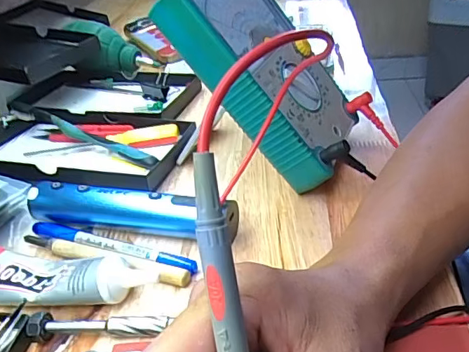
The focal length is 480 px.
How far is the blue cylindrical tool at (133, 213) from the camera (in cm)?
34.3
